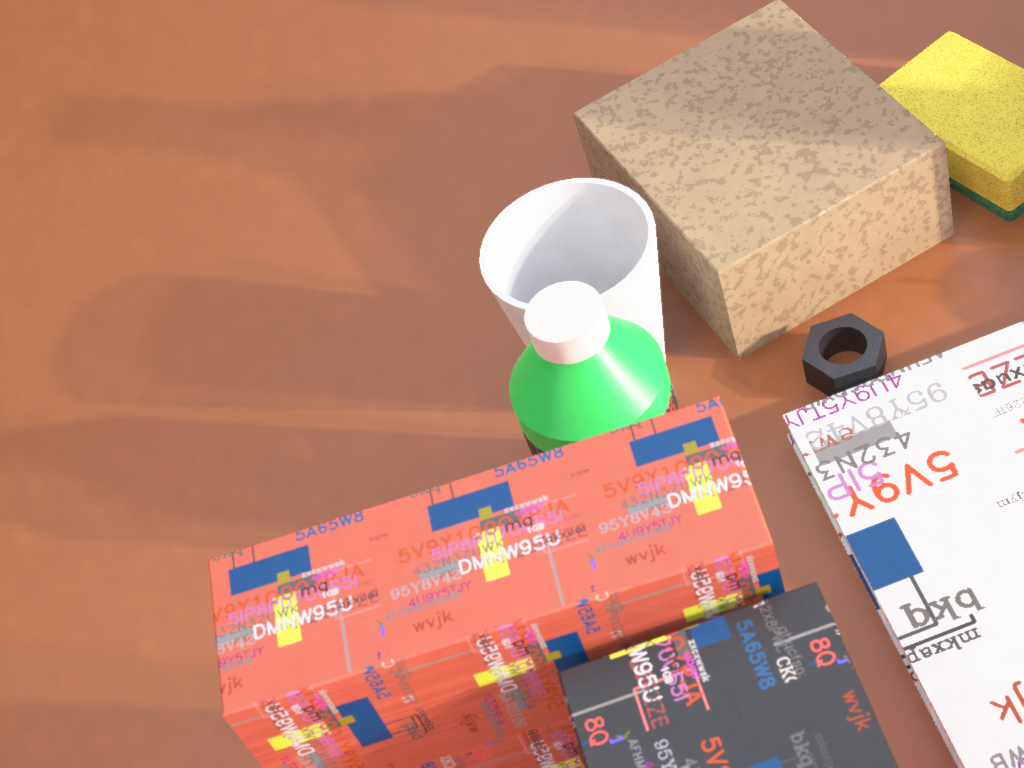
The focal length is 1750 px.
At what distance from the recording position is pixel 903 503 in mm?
700

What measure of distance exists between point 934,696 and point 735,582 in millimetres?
198

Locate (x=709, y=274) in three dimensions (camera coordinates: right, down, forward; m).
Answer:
(0.085, -0.047, 0.756)

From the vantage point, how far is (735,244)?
29.50 inches

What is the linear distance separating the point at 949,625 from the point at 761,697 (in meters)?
0.223

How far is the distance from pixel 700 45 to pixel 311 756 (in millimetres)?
450

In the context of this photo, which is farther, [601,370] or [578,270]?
[578,270]

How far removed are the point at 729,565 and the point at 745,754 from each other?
0.170 ft

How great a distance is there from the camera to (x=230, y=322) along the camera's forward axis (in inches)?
34.81

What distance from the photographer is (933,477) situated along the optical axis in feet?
2.311

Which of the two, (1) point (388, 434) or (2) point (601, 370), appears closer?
(2) point (601, 370)

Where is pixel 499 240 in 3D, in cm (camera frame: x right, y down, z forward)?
(-0.5, -6.2, 75.9)

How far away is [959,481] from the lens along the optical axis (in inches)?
27.56

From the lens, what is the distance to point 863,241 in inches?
30.43

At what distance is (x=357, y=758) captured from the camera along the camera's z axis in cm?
51.2

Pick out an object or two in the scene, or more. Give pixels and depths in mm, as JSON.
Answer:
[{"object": "nut", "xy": [839, 341], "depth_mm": 769}, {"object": "sponge", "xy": [970, 117], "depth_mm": 803}]

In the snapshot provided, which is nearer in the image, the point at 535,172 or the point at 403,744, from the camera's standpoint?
the point at 403,744

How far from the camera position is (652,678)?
0.474 metres
